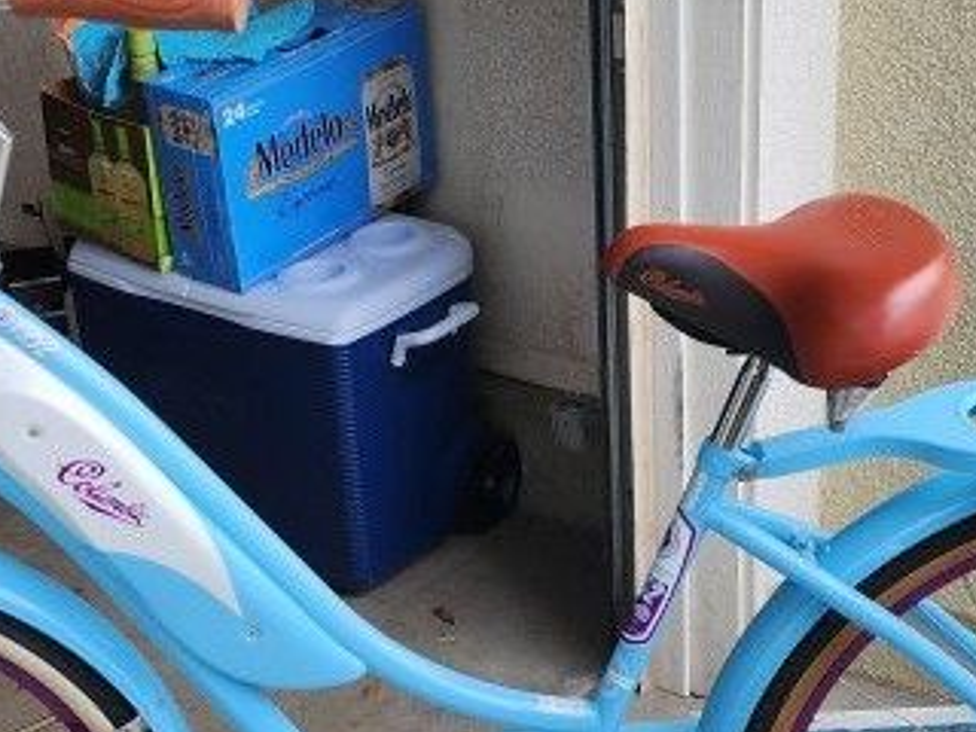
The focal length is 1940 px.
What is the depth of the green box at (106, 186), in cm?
255.1
